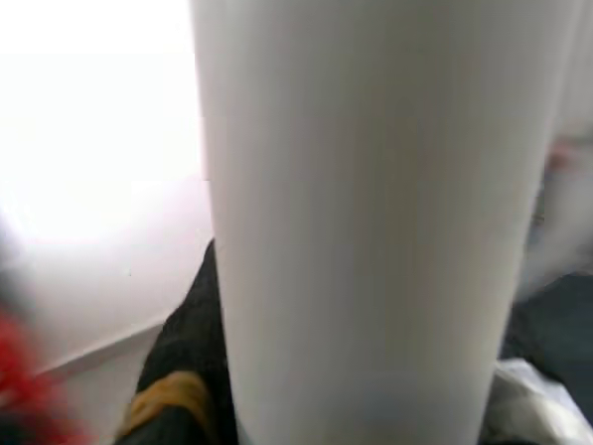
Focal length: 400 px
which nearer the surface at <23, 370> or the surface at <441, 344> ... the surface at <441, 344>
d(the surface at <342, 175>, the surface at <474, 270>) ... 28 millimeters
the surface at <474, 270> depth estimate ... 69 millimeters
measured distance the surface at <274, 241> to the surface at <441, 344> ... 32 millimeters
range to the surface at <342, 175> ... 69 millimeters
the surface at <274, 241> camera range ... 66 millimeters
